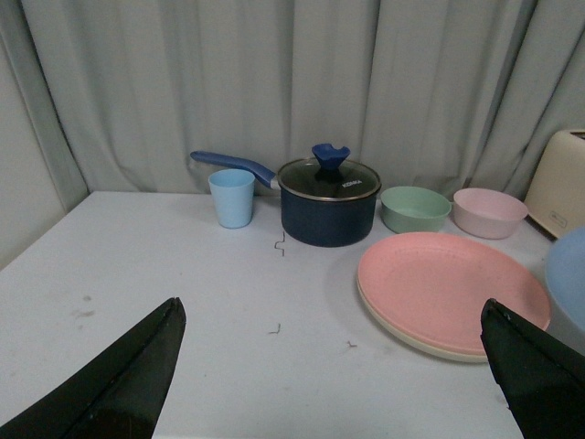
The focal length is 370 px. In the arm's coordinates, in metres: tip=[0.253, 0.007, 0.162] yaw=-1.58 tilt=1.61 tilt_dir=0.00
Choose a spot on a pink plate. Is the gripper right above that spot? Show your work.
Pink plate: at (425, 283)
Spot straight below the gripper: below the image
Gap right in the image: about 0.181 m
Gap up in the image: about 0.324 m
Image right, in the arm's axes = (cos(yaw), sin(yaw)) = (cos(-1.58), sin(-1.58)) = (-0.009, -1.000)
Image up, in the arm's axes = (-sin(yaw), cos(yaw)) = (1.000, -0.009)
Move = gap right * image right + gap up * image up = 0.181 * (-0.009, -1.000) + 0.324 * (1.000, -0.009) = (0.322, -0.184) m
Target = tip + move = (0.253, 0.007) + (0.322, -0.184) = (0.575, -0.177) m
Length of the move = sqrt(0.322^2 + (-0.184)^2) = 0.371 m
Lined up (within 0.02 m)? 0.371 >= 0.02, so no
